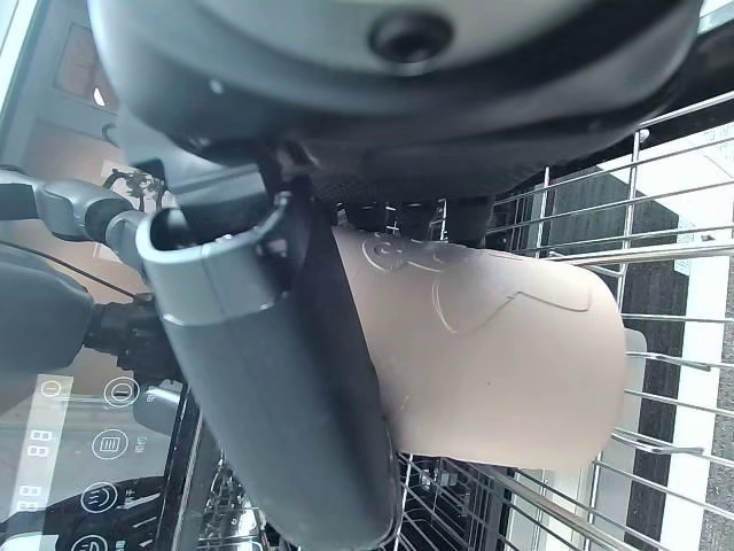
depth of the spot at (307, 348)
a. 0.134m
b. 0.642m
c. 0.293m
d. 0.061m
=> d
From where the camera sits, does the spot at (404, 370) lie nearer than the spot at (391, 60)?
a. Yes
b. No
=> b
The spot at (568, 333) is less than 0.04m from camera, true?
a. No
b. Yes
=> a
How far is the spot at (235, 405) from where the picture was taken?
a. 0.034m
b. 0.062m
c. 0.113m
d. 0.207m
=> b
I want to know how far the spot at (332, 494) is from the camera.
a. 0.321m
b. 0.196m
c. 0.073m
d. 0.120m
=> c
